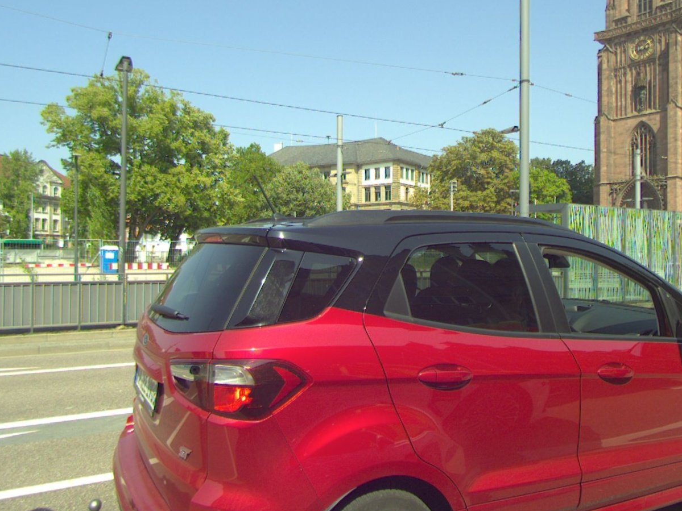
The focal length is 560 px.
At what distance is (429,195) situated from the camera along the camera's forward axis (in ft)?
257

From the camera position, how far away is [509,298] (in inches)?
104

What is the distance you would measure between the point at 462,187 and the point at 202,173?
35.3 m

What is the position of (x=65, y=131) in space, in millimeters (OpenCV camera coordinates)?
(-27517, -11966, 55954)

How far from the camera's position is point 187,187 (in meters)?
61.0

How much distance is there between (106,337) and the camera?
9234 millimetres

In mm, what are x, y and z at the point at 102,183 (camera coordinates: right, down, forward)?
(-24140, -6992, 56697)

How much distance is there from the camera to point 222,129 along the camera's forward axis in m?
70.5

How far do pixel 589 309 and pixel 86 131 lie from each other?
2458 inches

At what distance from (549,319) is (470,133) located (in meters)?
79.3

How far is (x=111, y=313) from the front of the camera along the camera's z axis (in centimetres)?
983

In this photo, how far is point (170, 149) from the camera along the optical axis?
62282mm

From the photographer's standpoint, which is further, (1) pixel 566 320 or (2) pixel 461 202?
(2) pixel 461 202

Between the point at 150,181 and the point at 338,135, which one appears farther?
the point at 150,181

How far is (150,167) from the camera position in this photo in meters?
57.7

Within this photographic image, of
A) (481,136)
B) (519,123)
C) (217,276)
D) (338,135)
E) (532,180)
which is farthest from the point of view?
(481,136)

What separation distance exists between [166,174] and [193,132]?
259 inches

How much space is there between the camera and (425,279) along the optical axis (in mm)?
3465

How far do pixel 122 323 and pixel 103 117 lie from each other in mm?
53040

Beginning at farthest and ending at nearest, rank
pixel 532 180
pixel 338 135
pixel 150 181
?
1. pixel 532 180
2. pixel 150 181
3. pixel 338 135

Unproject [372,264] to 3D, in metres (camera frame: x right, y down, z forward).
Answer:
(0.12, 0.03, 2.08)

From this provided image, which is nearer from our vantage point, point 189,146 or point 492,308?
point 492,308

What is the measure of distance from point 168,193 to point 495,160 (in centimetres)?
4434
